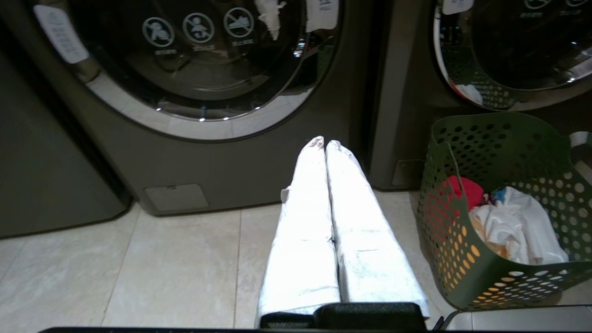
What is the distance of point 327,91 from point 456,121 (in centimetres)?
31.9

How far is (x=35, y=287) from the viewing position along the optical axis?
2.730 feet

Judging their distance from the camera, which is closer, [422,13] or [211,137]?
[422,13]

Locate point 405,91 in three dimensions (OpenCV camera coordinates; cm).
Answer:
(25.1, -17.1, 70.8)

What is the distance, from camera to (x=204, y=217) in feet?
3.128

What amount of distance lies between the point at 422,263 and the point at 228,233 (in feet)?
1.783

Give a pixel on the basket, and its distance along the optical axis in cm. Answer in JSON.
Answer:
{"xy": [494, 261], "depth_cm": 50.2}

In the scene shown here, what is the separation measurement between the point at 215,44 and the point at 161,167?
1.209 feet

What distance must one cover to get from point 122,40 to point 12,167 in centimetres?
48.0

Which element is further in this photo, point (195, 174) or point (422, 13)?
point (195, 174)

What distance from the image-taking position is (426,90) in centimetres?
70.5

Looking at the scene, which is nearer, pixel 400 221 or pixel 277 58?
pixel 277 58

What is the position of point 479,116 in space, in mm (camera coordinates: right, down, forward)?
(437, -118, 731)

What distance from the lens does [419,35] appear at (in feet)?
2.021

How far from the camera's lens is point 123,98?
0.641 metres

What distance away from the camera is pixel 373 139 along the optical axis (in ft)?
2.761

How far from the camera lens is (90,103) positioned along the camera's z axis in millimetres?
650

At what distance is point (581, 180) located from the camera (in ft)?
1.967
